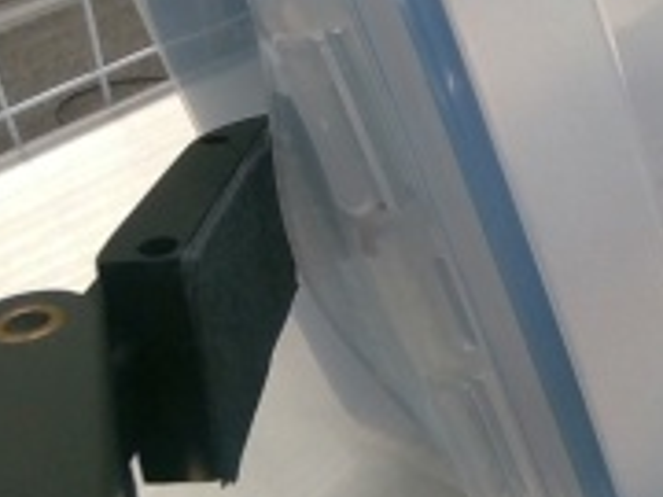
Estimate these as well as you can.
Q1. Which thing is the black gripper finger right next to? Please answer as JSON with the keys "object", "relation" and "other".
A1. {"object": "black gripper finger", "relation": "next to", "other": "clear plastic container"}

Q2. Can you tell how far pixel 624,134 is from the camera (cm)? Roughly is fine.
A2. 13cm

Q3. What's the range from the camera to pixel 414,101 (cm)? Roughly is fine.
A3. 9cm

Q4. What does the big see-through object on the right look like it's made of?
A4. It seems to be made of clear plastic.

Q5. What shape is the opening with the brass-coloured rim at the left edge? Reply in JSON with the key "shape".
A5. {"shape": "round"}

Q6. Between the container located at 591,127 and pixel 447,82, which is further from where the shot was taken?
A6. the container located at 591,127

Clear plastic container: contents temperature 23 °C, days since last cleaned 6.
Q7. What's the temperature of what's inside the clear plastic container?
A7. The contents of the clear plastic container are at 23 °C.

